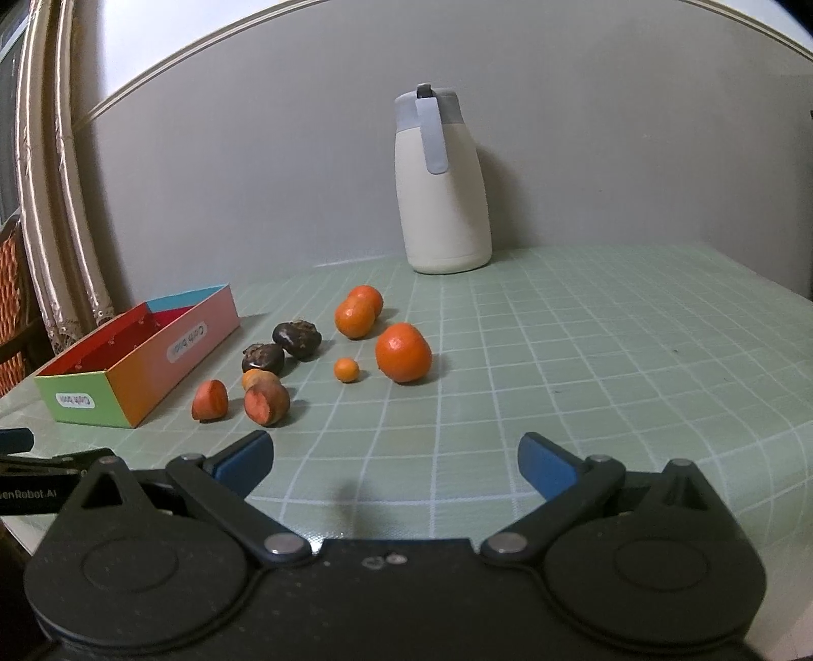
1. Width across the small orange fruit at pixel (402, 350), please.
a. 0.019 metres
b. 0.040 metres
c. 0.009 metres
b. 0.040 metres
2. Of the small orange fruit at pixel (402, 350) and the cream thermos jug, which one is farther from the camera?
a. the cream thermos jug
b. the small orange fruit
a. the cream thermos jug
